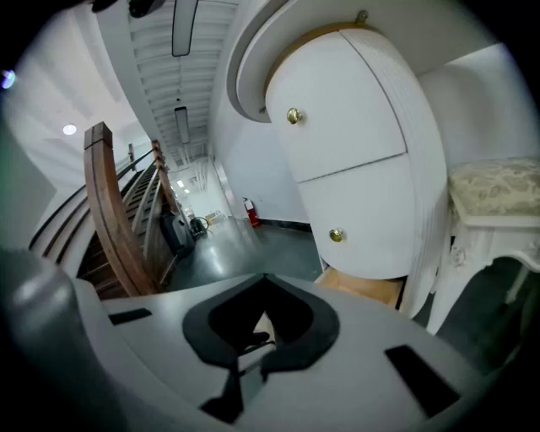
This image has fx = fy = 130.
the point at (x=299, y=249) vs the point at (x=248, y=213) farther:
The point at (x=248, y=213).
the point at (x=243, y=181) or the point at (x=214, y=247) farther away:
The point at (x=243, y=181).
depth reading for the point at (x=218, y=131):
2.08 metres.
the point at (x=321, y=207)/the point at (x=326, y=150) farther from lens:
The point at (x=321, y=207).
